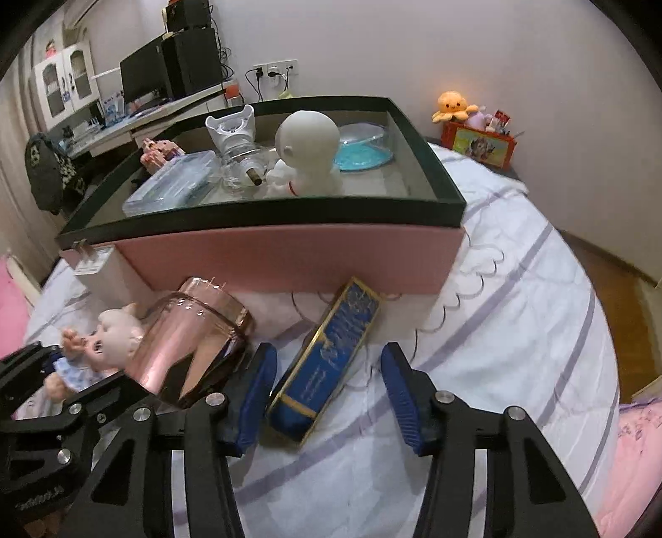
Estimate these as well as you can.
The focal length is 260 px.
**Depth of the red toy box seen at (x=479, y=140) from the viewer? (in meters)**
around 0.869 meters

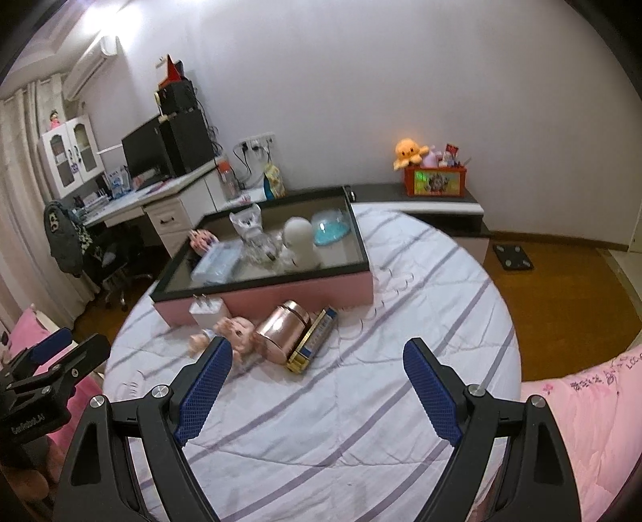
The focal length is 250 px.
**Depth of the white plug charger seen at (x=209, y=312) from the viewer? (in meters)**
around 0.249 meters

